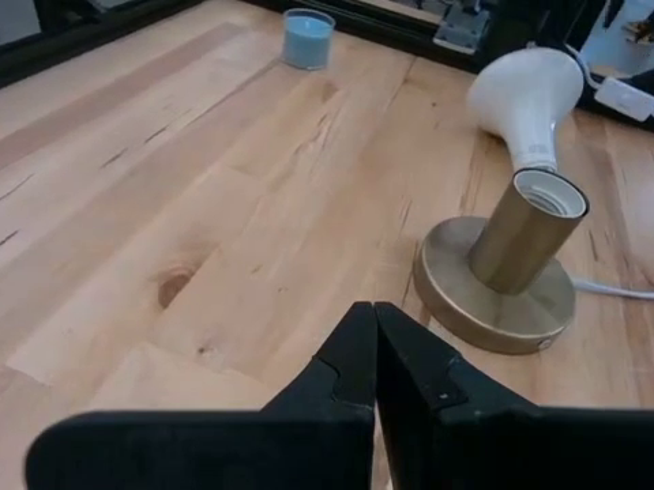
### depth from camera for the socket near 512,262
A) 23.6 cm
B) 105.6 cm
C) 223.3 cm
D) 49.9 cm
A) 23.6 cm

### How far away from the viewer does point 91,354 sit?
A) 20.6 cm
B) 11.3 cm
A) 20.6 cm

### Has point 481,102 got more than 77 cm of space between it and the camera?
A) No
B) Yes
A) No

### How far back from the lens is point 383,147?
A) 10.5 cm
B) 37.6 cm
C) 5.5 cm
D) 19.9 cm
B) 37.6 cm

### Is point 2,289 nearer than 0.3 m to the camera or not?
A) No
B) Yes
B) Yes

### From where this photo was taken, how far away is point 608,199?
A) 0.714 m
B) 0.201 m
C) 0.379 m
C) 0.379 m

